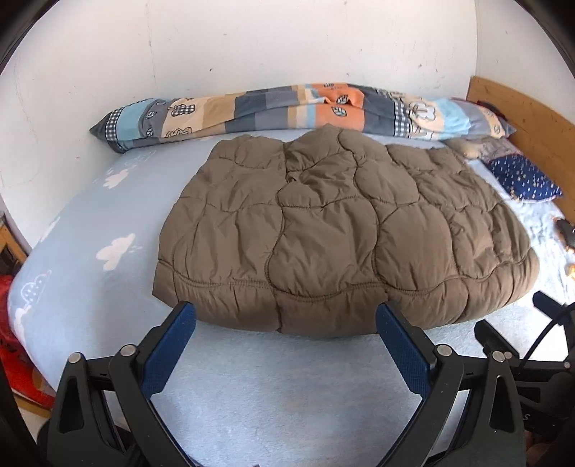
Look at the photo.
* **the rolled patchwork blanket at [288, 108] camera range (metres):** 0.653
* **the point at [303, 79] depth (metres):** 0.929
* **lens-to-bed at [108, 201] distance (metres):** 0.447
